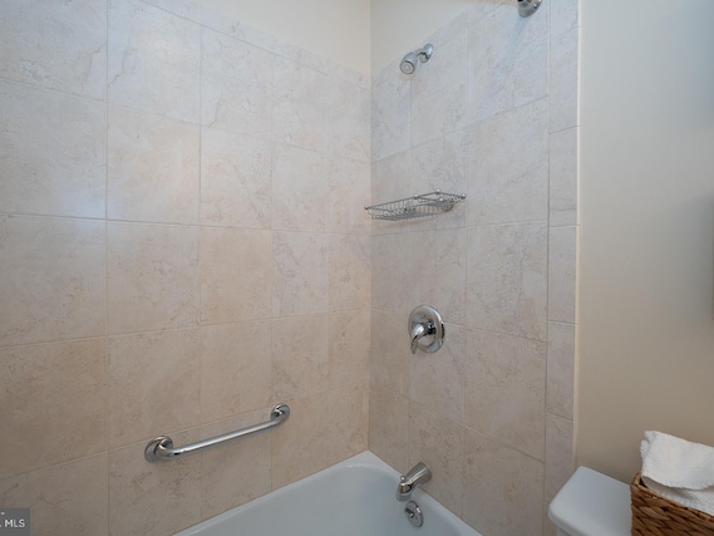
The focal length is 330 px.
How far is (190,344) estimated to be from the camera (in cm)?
106

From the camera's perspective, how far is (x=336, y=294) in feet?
4.62

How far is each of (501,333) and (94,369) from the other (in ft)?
3.97

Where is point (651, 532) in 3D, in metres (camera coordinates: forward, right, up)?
(0.56, 0.49, -0.44)

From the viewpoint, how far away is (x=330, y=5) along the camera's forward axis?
137 centimetres

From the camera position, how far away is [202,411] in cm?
109

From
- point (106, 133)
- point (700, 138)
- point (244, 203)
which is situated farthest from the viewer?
point (244, 203)

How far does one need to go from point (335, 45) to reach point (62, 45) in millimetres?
955

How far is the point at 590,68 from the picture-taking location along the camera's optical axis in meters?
0.84

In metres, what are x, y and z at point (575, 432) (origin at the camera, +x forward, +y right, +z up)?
(0.87, 0.57, -0.43)

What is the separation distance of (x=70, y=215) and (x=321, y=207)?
811mm

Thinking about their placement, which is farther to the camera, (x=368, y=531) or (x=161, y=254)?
(x=368, y=531)

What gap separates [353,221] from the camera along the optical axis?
1447mm

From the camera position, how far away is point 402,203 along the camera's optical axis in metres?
1.35

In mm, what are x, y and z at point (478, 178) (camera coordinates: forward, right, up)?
(1083, 395, 291)

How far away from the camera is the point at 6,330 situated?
0.80 meters

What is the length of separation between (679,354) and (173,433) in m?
1.38

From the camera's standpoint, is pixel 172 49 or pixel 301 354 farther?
pixel 301 354

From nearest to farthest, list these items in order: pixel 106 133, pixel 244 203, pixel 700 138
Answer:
pixel 700 138 → pixel 106 133 → pixel 244 203

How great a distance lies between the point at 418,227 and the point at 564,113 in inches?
22.2

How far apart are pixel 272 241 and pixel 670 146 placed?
1130mm

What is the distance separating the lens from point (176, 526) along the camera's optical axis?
105cm

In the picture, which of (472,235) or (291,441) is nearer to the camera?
(472,235)
